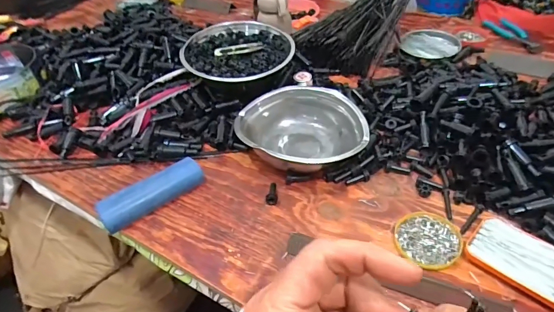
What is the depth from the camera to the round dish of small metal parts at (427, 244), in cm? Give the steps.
Edges: (393, 241), (463, 241)
Actual size across the line of sight ~ 9.4 cm
Apparent size = 463 - 393 = 70 px
Focal length ~ 380 px
Depth = focal length * actual size / apparent size = 380 * 9.4 / 70 = 51.0 cm
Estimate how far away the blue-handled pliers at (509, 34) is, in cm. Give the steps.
Edges: (484, 20), (541, 50)
Actual size across the line of sight ~ 15.5 cm
Apparent size = sqrt((541 - 484)**2 + (50 - 20)**2) = 64 px
Depth = focal length * actual size / apparent size = 380 * 15.5 / 64 = 92.0 cm
